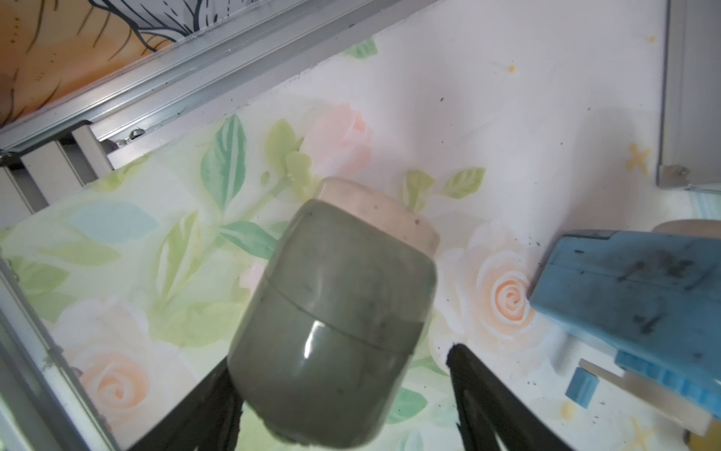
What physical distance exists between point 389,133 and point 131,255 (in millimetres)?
164

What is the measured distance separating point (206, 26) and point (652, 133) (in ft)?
1.119

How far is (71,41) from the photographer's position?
15.0 cm

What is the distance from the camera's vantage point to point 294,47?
0.550 feet

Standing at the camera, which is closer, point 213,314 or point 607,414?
point 213,314

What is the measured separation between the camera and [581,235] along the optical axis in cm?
16.0

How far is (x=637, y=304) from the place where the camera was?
118 mm

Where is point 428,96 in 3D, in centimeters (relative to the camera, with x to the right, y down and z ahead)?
(4.9, -7.4, 16.5)

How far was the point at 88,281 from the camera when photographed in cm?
13.8

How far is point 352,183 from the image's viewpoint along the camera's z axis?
0.156 metres

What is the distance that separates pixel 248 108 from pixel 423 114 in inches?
4.25

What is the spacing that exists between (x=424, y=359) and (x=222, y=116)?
0.612ft

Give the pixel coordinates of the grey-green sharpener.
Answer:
[332, 313]

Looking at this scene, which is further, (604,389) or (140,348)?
(604,389)

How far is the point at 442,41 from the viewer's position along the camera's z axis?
0.167 m

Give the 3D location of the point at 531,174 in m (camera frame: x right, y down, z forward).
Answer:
(0.123, -0.028, 0.174)

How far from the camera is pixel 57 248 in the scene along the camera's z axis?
137mm
